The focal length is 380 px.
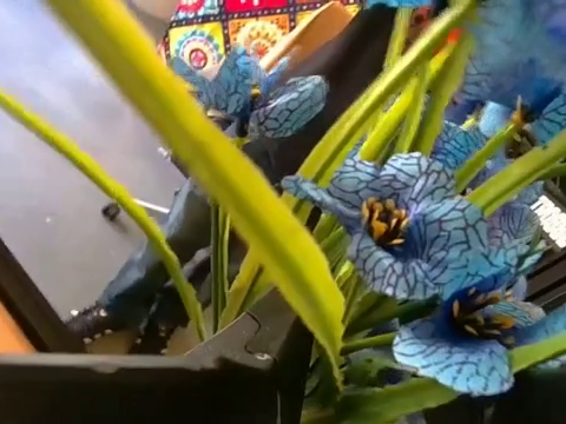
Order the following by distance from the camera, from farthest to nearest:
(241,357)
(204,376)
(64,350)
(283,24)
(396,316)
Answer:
(283,24), (64,350), (396,316), (241,357), (204,376)

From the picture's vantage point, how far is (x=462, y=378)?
59 mm

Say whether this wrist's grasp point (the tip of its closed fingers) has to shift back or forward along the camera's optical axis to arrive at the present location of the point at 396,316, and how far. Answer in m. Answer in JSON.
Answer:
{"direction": "back", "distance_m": 0.019}

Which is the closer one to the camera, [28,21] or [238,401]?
[238,401]

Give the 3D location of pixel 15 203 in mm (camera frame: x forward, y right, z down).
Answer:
(1369, -916, -30)

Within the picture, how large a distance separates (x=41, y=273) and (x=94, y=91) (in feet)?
3.921

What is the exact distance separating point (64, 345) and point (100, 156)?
165.4cm

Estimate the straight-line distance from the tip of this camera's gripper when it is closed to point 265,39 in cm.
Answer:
194.0

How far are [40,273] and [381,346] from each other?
142.9cm

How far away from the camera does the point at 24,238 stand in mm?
1304

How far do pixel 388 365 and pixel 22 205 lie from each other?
159.0 centimetres

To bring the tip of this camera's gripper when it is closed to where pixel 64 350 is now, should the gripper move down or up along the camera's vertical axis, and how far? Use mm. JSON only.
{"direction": "down", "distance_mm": 91}

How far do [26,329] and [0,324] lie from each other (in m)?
0.018

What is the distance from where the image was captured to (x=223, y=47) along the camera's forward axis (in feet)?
6.252

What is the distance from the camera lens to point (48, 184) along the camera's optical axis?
1.513 meters

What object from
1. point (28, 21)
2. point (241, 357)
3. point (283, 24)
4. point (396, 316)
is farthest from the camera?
point (28, 21)

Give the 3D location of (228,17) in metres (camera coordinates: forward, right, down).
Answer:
(1.856, -0.260, -0.937)

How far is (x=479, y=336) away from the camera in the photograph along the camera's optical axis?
64mm

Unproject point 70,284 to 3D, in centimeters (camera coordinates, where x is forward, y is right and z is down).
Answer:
(130.6, -70.3, 24.1)

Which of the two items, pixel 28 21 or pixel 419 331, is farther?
pixel 28 21

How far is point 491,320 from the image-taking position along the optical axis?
0.070 meters

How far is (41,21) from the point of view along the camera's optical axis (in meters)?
2.170

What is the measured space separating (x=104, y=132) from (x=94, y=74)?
49.7 cm

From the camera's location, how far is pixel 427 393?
0.237 ft

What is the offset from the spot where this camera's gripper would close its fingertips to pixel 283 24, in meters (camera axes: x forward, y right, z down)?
(1.705, -0.013, -0.911)

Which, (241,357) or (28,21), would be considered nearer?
(241,357)

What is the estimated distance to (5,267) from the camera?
0.338 m
